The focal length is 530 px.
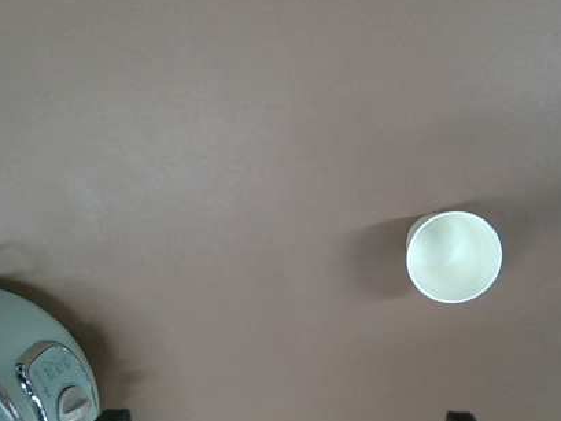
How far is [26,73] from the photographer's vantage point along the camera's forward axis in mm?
534

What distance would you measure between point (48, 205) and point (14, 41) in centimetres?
15.7

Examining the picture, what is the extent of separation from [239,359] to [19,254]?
246 mm

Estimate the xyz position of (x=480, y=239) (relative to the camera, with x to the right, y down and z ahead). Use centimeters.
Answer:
(18.1, 2.6, 46.8)

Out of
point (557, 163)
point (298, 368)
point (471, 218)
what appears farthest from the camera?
point (298, 368)

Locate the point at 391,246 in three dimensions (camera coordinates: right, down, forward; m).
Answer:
(0.109, 0.035, 0.513)

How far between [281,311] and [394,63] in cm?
26.3

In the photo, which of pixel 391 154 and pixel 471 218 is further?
pixel 391 154

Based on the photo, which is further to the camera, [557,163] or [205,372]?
[205,372]

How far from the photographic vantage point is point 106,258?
544 millimetres

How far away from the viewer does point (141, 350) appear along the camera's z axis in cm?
55.0

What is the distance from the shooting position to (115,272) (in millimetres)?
544

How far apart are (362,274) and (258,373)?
148mm

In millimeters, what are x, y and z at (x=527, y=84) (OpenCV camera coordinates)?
(231, -118, 485)

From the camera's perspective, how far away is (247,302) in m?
0.53

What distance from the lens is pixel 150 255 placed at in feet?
1.77

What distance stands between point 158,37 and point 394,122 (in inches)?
9.29

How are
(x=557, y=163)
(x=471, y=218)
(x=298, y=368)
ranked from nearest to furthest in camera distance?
(x=471, y=218)
(x=557, y=163)
(x=298, y=368)

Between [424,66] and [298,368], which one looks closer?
[424,66]

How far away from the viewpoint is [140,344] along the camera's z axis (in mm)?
550

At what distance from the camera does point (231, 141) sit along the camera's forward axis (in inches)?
20.45

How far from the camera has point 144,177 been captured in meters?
0.53

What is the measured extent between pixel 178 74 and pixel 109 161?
108mm
